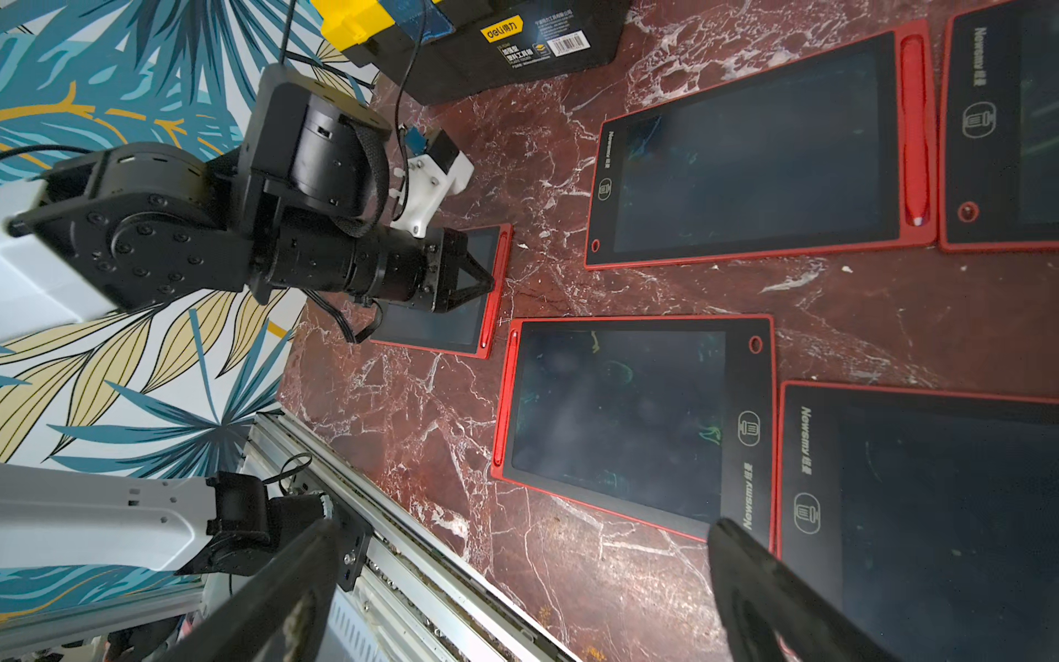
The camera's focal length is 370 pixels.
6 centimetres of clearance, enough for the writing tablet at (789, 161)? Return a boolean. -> False
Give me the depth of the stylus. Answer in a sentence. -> It's roughly 23.3 centimetres from the lens.
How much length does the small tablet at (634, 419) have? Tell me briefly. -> Best guess, 22.1 centimetres.
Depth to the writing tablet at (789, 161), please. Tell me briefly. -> Around 26.4 centimetres.
